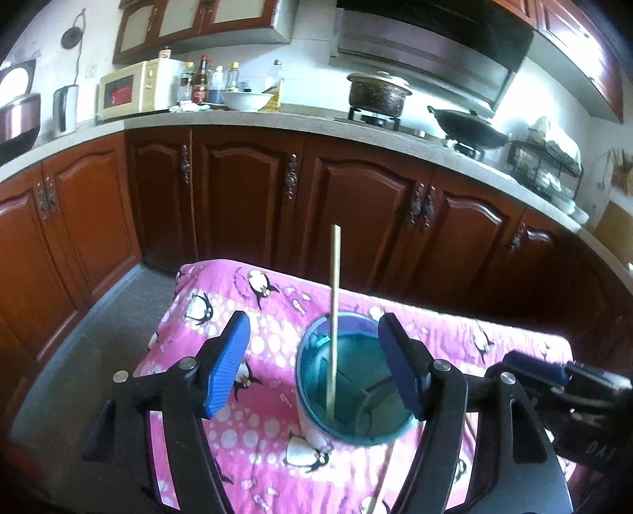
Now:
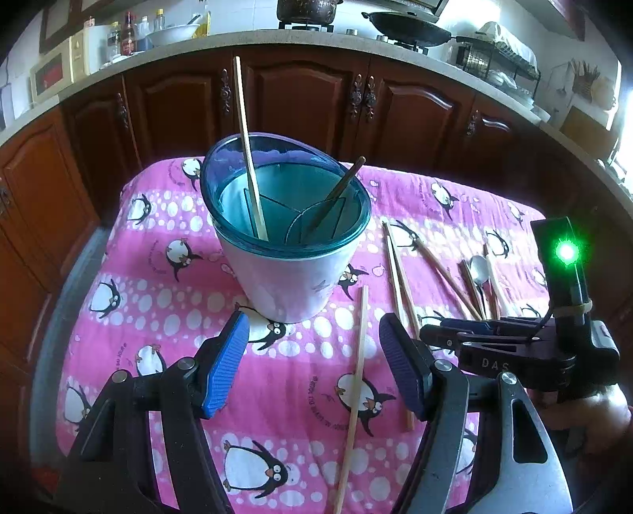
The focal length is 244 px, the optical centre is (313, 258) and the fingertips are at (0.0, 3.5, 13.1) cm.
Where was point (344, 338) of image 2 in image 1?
[374, 471]
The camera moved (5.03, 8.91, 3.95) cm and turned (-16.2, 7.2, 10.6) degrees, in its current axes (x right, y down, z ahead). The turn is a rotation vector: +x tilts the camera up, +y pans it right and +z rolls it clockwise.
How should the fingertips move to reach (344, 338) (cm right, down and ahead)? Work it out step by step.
Match in image 1: (374, 471)
Lens distortion: too large to triangulate
Estimated depth ≈ 22.2 cm
Right of the camera ≈ 3.0 cm
Down from the camera ≈ 7.6 cm
Offset = (right, down, depth) - fingertips = (3.0, 7.6, 22.2) - (0.0, 3.5, 13.1) = (3.0, 4.1, 9.1) cm
Between the fingers? no
